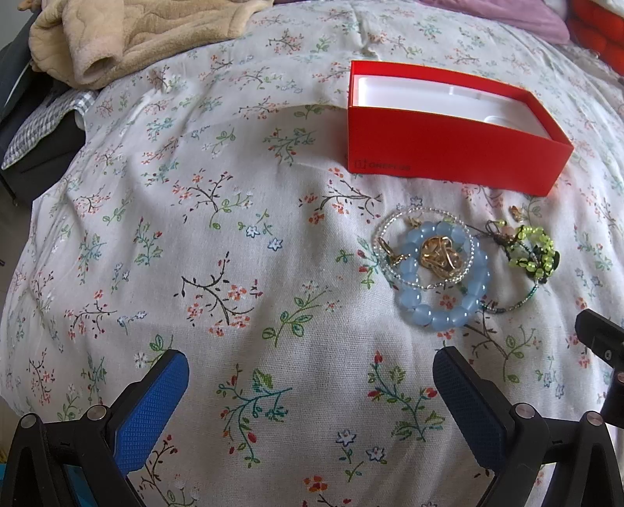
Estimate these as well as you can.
Based on this photo, what's the distance between the surface at (x=256, y=427) and the surface at (x=189, y=353)? Answer in centimeters.
6 cm
Identify the one closer to the camera: the surface at (x=210, y=50) or the surface at (x=418, y=81).
the surface at (x=418, y=81)
How far is the surface at (x=211, y=119) from me, looking through this camera? Answer in centimeters.
26 cm
Estimate how far from the lens the surface at (x=308, y=418) is. Answer in centimeters.
12 cm
